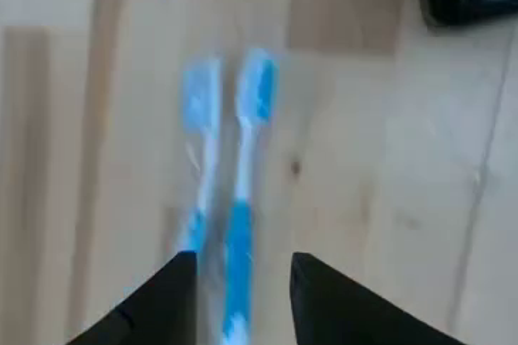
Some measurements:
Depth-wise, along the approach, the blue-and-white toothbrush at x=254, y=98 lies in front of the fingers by 3.6 inches.
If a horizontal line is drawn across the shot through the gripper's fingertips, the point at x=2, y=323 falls below it.
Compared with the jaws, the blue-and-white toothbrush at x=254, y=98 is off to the right.
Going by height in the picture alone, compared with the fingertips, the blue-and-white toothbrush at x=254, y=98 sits higher.
